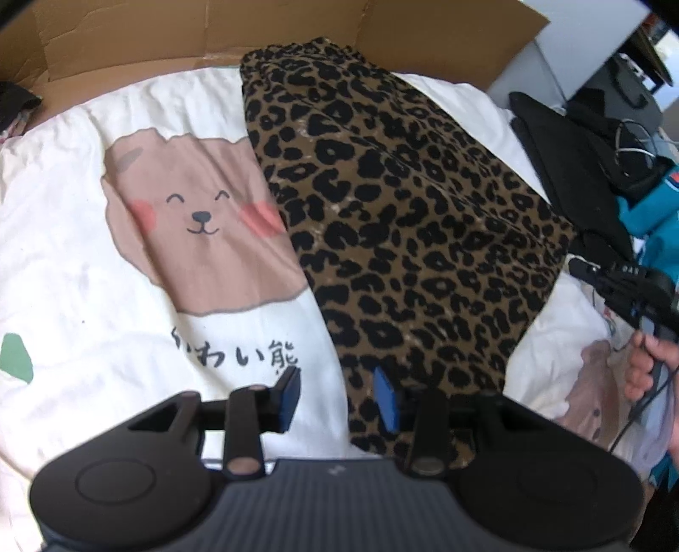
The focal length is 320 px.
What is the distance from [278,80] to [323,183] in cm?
11.0

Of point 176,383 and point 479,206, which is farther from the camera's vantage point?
point 479,206

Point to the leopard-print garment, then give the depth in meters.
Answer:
[403,221], 0.238 meters

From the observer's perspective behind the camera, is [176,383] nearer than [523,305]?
Yes

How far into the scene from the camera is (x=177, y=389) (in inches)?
6.83

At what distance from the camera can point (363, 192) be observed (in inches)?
8.86

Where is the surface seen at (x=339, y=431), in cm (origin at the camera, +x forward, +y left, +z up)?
(19.0, -0.3, -8.5)

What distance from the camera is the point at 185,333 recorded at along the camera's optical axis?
0.605ft

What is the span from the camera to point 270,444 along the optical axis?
178mm

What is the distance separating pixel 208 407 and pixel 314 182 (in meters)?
0.181

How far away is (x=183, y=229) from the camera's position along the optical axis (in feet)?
0.675

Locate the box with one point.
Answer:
(127, 38)

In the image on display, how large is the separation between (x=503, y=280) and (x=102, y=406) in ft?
1.091

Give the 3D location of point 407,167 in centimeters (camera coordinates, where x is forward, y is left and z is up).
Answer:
(23.3, -5.8, 10.6)

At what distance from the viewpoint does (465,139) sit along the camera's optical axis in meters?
0.288

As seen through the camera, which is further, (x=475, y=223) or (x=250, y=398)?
(x=475, y=223)

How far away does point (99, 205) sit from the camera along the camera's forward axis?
193 millimetres

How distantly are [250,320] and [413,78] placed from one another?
1.302 ft

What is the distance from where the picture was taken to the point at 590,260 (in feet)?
1.059
